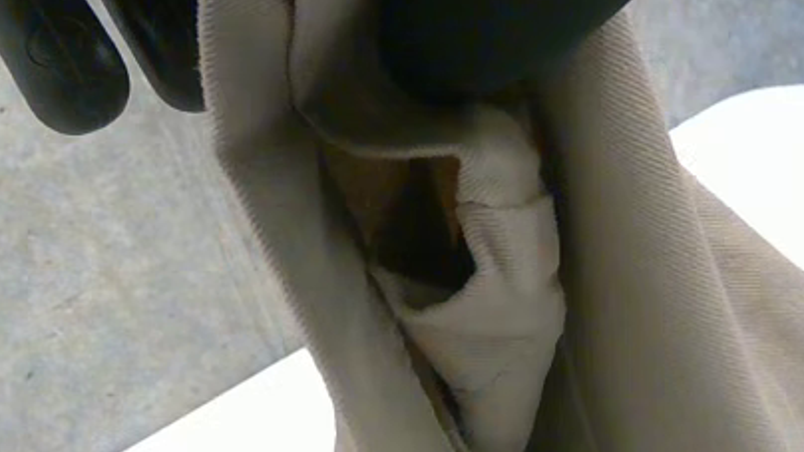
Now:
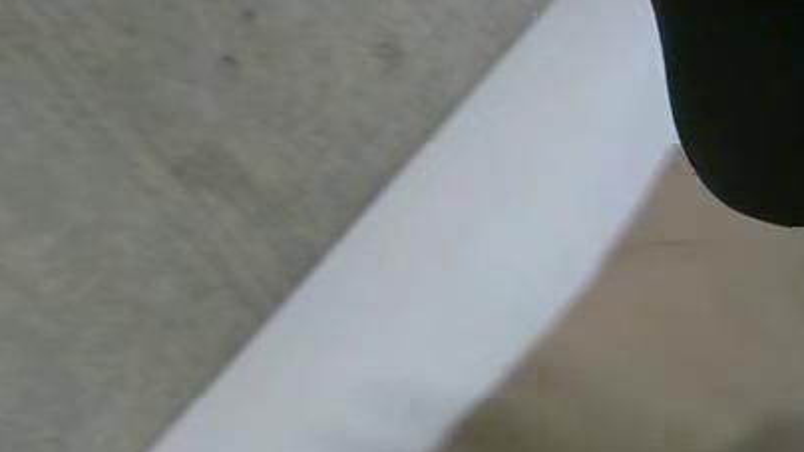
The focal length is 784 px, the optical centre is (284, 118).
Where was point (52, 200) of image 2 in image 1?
[158, 236]
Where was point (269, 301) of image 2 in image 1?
[281, 349]
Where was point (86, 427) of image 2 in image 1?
[134, 394]
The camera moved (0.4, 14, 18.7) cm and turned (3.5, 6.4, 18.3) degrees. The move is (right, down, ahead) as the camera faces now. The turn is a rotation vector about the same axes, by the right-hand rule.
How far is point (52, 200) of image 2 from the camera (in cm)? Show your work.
Match in image 1: (158, 236)
Lens distortion: small
With the camera's turn undone = (158, 236) rotated by (-3.5, -6.4, -18.3) degrees = (119, 337)
Shift in y = 337 - 200 = 137 px
Pixels from centre = 337 - 118 = 219 px
Depth = (focal length * move down - pixels from centre * move ahead) / shift = (784 * 14 - 219 * 18.7) / 137 = (10976 - 4095.3) / 137 = 6880.7 / 137 = 50.2 cm
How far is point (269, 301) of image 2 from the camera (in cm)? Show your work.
Match in image 1: (281, 349)
Lens distortion: small
With the camera's turn undone = (281, 349) rotated by (-3.5, -6.4, -18.3) degrees = (276, 405)
Shift in y = 405 - 301 = 104 px
Pixels from centre = 405 - 118 = 287 px
Depth = (focal length * move down - pixels from centre * move ahead) / shift = (784 * 14 - 287 * 18.7) / 104 = (10976 - 5366.9) / 104 = 5609.1 / 104 = 53.9 cm
